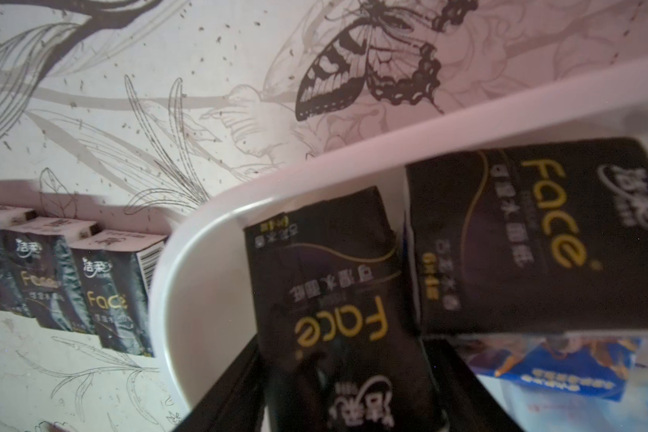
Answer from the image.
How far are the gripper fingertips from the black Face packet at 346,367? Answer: About 3.0 centimeters
